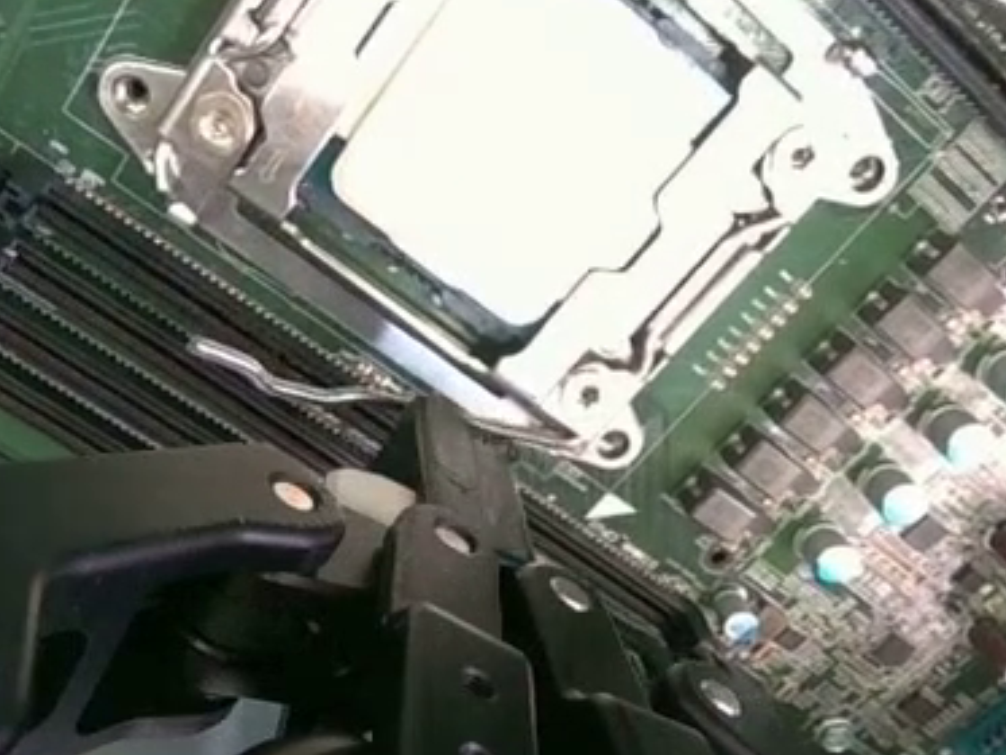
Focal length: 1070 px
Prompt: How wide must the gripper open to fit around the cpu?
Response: 43 mm

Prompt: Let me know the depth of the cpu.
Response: 150 mm

